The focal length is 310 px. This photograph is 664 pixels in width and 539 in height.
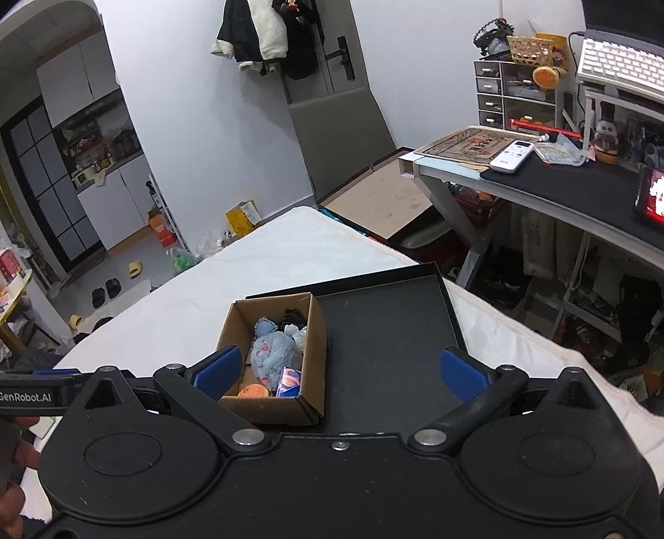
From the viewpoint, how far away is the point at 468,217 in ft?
2.422

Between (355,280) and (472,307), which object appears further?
(355,280)

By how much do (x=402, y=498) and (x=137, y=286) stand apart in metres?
2.193

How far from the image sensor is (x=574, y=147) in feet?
1.473

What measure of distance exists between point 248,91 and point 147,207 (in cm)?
157.6

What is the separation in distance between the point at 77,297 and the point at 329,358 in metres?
2.638

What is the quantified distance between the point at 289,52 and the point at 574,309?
1.481 m

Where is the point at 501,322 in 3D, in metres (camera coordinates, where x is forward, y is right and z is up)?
(0.465, 0.270, -0.082)

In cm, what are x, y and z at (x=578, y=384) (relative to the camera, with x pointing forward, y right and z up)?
(6.8, 7.2, -3.3)

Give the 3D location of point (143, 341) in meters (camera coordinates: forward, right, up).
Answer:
(0.653, -0.496, -0.169)

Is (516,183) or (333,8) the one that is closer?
(516,183)

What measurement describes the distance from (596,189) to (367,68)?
1003mm

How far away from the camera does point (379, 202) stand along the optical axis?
0.886 m

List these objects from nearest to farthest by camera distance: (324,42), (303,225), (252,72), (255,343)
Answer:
(255,343), (303,225), (324,42), (252,72)

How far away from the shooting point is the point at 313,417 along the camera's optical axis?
393mm

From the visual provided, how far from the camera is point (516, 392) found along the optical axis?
72mm

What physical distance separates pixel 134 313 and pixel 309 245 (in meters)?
0.556

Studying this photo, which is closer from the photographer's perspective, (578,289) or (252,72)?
(578,289)

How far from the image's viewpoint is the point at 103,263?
7.411 feet

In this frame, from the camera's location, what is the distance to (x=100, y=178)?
2008mm

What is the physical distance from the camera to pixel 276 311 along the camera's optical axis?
524mm

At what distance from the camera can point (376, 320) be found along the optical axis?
54.5cm

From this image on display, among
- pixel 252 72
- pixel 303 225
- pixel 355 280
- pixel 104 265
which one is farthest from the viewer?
pixel 104 265
